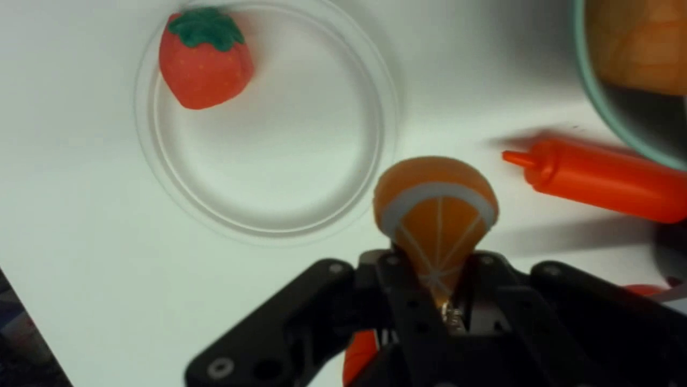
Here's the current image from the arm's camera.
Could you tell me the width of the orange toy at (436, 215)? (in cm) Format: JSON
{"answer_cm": 4.1}
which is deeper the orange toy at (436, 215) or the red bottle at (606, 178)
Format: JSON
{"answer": "red bottle"}
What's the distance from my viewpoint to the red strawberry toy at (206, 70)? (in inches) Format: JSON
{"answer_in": 8.6}
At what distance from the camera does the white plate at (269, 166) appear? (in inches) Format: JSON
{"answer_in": 11.2}
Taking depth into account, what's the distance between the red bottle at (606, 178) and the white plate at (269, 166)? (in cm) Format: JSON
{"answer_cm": 21.8}
